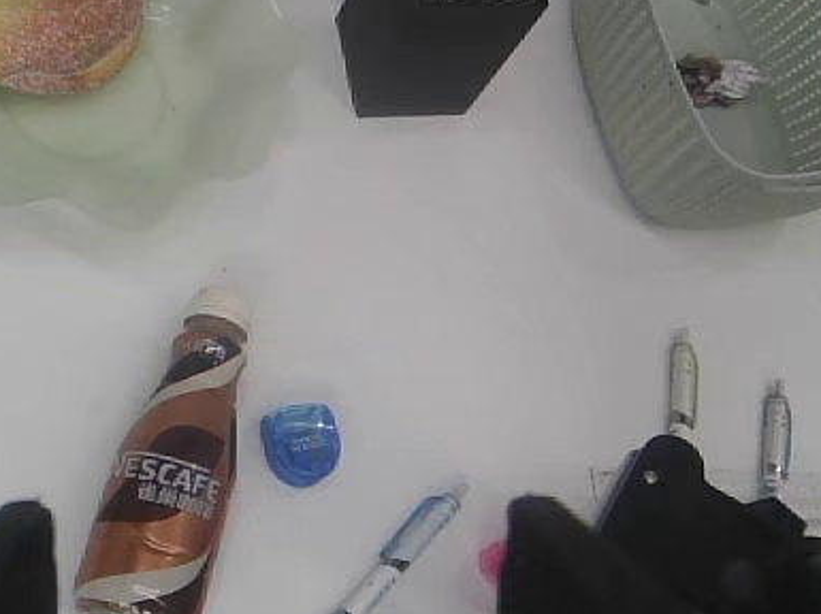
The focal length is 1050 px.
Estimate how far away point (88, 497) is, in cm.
50.6
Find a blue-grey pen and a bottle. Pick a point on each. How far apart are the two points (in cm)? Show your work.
Blue-grey pen: pixel (438, 508), depth ≈ 53.5 cm
Bottle: pixel (143, 576), depth ≈ 44.1 cm
Difference in the image plane ≈ 14.0 cm
Depth difference = 53.5 - 44.1 = 9.4 cm
Straight-line distance = sqrt(difference in the image plane^2 + depth difference^2) = sqrt(14.0^2 + 9.4^2) = 16.9 cm
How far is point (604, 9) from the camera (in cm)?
62.4
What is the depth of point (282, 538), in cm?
52.0
